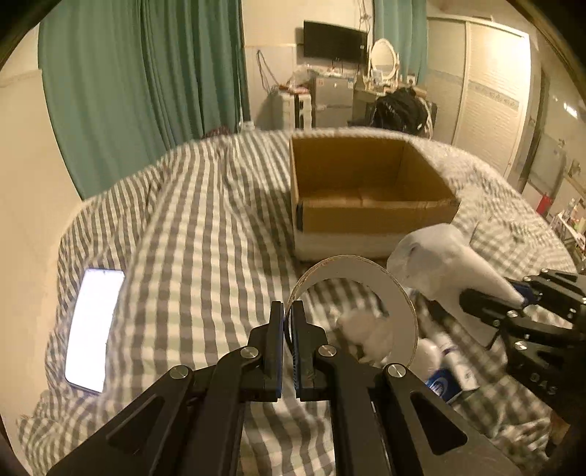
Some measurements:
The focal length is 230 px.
depth of the point at 405,393: 0.05 m
camera depth of the point at 168,206: 0.25 m
the point at 255,354 depth from viewpoint: 0.07 m
3D dist the point at 168,206 to the point at 255,354: 0.23 m
